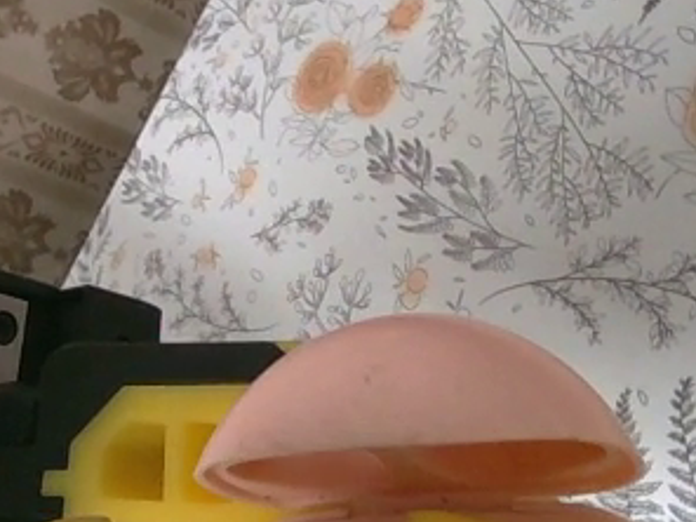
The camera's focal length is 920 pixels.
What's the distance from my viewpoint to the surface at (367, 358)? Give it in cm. 9.6
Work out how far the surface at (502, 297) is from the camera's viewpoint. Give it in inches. 13.8
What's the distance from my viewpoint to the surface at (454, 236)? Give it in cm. 37.6
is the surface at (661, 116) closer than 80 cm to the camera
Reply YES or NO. YES
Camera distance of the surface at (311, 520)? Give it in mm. 107
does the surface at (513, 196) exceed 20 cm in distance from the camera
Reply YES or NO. YES
